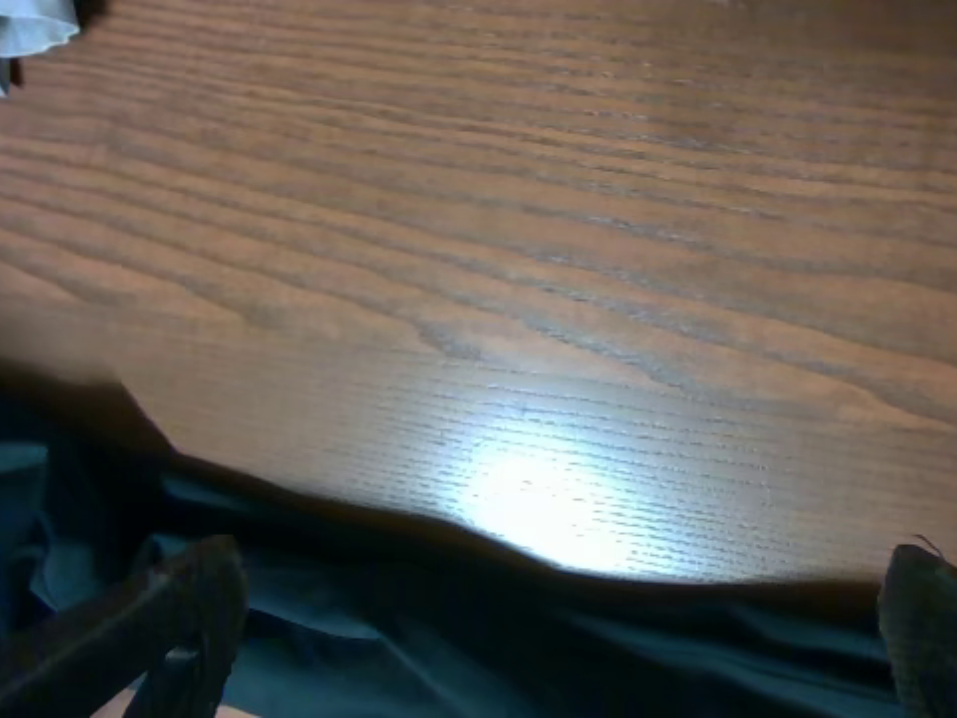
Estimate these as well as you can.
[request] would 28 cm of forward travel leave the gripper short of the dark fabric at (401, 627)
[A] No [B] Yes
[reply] [A] No
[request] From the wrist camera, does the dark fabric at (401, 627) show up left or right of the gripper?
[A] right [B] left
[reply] [B] left
